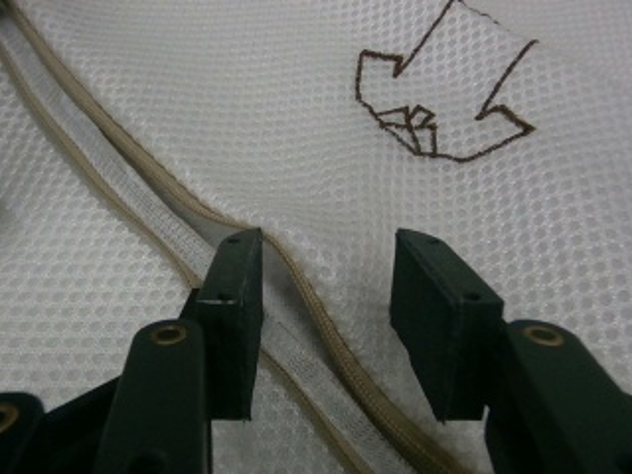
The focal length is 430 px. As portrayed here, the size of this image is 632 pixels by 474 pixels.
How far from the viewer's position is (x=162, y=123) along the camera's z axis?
131 mm

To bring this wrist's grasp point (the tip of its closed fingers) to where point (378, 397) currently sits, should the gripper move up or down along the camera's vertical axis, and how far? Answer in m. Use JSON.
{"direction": "down", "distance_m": 0.025}

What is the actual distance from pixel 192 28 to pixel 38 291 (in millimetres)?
107

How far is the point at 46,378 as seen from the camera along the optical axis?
0.09 meters

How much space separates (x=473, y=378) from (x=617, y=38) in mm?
160

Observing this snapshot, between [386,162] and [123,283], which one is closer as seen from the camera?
[123,283]

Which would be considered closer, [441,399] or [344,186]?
[441,399]

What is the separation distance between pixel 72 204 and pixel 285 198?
0.05 meters

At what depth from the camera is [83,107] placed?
0.400 ft

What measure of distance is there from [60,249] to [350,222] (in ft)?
0.22

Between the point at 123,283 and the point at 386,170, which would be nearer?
the point at 123,283

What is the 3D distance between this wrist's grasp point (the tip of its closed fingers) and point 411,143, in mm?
50

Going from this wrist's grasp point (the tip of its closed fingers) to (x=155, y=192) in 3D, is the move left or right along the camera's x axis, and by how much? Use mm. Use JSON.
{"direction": "left", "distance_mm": 43}

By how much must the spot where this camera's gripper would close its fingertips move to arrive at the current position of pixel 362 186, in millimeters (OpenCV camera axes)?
(11, -21, 12)

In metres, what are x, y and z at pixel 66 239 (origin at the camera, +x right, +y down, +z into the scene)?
(-0.059, 0.001, 0.097)

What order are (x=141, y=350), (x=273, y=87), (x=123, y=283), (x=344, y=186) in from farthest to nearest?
(x=273, y=87), (x=344, y=186), (x=123, y=283), (x=141, y=350)

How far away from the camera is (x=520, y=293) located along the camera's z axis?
9.5 centimetres

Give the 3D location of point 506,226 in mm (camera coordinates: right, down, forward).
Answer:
(45, -3, 103)

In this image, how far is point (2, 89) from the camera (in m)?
0.13

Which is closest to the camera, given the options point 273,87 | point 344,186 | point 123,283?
point 123,283

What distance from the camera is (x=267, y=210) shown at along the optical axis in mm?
99

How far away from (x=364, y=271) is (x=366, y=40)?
0.319 ft

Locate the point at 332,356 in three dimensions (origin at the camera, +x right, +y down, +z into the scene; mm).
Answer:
(3, 24, 87)

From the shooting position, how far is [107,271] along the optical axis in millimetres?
96

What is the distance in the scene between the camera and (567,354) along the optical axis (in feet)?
0.21

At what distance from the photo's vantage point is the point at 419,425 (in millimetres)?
83

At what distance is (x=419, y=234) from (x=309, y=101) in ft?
0.24
